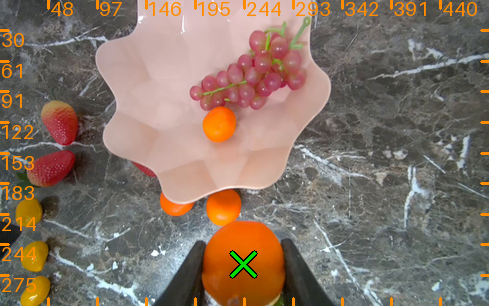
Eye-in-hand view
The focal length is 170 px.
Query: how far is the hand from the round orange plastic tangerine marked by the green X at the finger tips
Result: 2.0 cm
